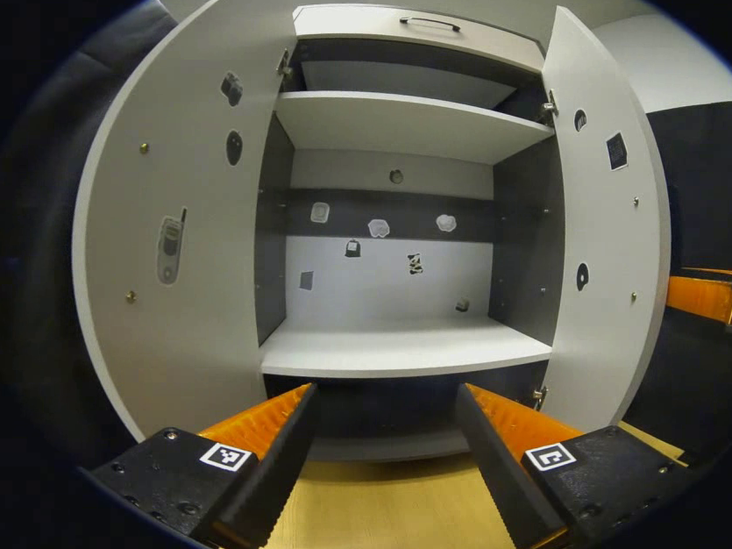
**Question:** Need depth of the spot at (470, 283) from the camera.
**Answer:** 63.9 cm.

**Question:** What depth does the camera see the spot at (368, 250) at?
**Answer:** 61.6 cm.

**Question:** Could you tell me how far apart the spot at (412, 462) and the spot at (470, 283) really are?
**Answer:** 48.2 cm.

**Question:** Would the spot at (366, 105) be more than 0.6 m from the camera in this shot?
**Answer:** No.

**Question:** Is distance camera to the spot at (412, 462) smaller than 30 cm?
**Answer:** No.

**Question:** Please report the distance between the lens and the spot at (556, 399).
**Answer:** 32.0 cm.

